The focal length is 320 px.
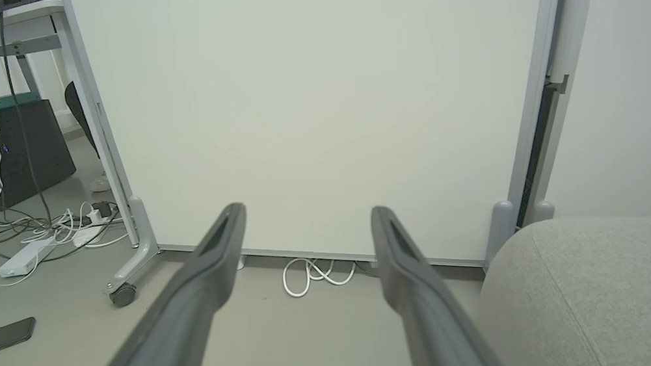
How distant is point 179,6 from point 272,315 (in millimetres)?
722

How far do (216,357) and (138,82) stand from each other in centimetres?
66.0

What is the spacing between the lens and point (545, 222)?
455 millimetres

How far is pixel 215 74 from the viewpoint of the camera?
703 millimetres

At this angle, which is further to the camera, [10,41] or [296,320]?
[10,41]

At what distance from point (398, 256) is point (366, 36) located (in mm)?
623

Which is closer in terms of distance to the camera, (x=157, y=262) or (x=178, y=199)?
(x=178, y=199)

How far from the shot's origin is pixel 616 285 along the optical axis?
1.003ft

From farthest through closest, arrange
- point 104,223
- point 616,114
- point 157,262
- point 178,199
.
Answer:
point 104,223 > point 157,262 > point 178,199 > point 616,114

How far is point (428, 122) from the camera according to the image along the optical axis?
66.8cm

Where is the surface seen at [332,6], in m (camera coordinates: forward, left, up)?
(0.614, -0.012, 0.333)

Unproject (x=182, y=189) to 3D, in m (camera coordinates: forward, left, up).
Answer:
(0.845, 0.390, -0.018)

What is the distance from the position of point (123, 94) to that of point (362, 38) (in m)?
0.585

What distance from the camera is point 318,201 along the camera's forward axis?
30.96 inches

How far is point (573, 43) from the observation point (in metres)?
0.571

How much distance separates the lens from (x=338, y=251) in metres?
0.836

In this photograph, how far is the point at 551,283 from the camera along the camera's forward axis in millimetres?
345

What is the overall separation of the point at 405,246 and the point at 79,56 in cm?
96.0

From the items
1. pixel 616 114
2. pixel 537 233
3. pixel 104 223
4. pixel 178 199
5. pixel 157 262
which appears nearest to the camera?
pixel 537 233

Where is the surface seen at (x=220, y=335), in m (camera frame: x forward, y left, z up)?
(0.708, 0.246, -0.354)

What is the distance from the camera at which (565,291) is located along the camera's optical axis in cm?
32.6

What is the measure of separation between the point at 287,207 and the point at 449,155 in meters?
0.398

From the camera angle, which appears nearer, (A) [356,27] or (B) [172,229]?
(A) [356,27]
